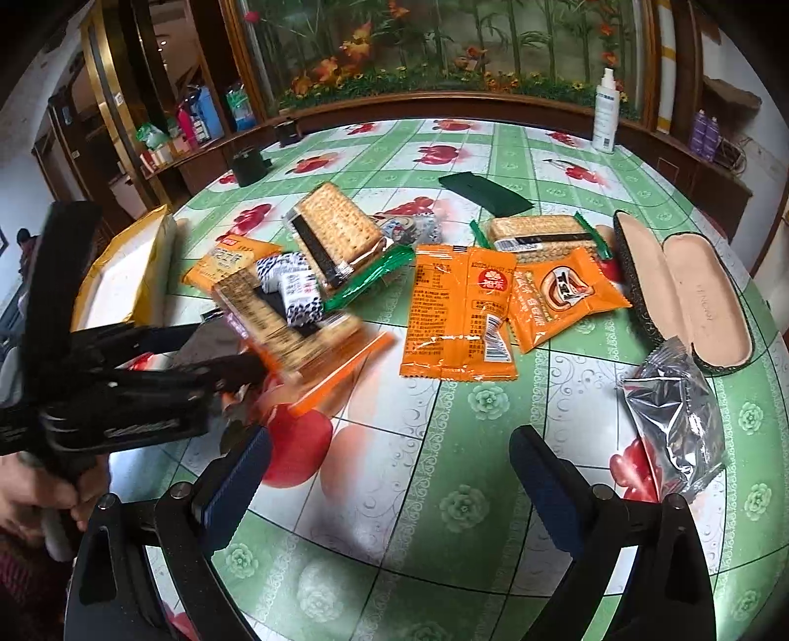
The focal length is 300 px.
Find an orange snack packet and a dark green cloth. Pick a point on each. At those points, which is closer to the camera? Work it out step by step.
Orange snack packet: pixel (456, 339), depth: about 16.6 cm
Dark green cloth: pixel (497, 198), depth: about 25.9 cm
Comparison: 16.6 < 25.9
Closer: orange snack packet
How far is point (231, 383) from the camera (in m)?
0.147
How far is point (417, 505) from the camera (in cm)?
12.6
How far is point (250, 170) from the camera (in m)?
0.415
